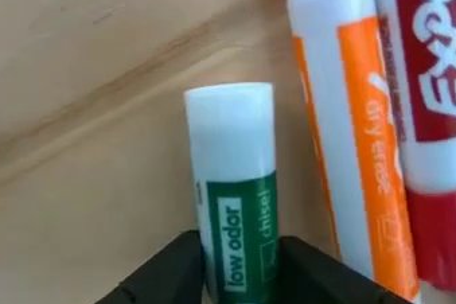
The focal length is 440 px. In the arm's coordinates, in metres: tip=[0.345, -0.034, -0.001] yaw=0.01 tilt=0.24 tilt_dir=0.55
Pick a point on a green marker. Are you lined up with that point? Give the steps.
Green marker: at (238, 254)
Where the gripper would land: (234, 253)
Offset right in the image ≈ -0.005 m
Offset up in the image ≈ 0.007 m
Image right, in the arm's axes = (cos(yaw), sin(yaw)) = (cos(0.01), sin(0.01)) = (1.000, 0.010)
Image up, in the arm's axes = (-sin(yaw), cos(yaw)) = (-0.010, 1.000)
Move = offset right × image right + offset up × image up = -0.005 × (1.000, 0.010) + 0.007 × (-0.010, 1.000) = (-0.005, 0.007) m
Target = tip + move = (0.345, -0.034) + (-0.005, 0.007) = (0.340, -0.027) m
Length of the move = √((-0.005)² + 0.007²) = 0.009 m
Lined up (within 0.02 m)? 0.009 < 0.02, so yes
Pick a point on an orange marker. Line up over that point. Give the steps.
Orange marker: at (350, 133)
Where the gripper would land: (234, 253)
Offset right in the image ≈ 0.016 m
Offset up in the image ≈ 0.032 m
Image right, in the arm's axes = (cos(yaw), sin(yaw)) = (cos(0.01), sin(0.01)) = (1.000, 0.010)
Image up, in the arm's axes = (-sin(yaw), cos(yaw)) = (-0.010, 1.000)
Move = offset right × image right + offset up × image up = 0.016 × (1.000, 0.010) + 0.032 × (-0.010, 1.000) = (0.016, 0.032) m
Target = tip + move = (0.345, -0.034) + (0.016, 0.032) = (0.361, -0.002) m
Length of the move = √(0.016² + 0.032²) = 0.036 m
Lined up before the move (within 0.02 m)? 0.036 ≥ 0.02, so no
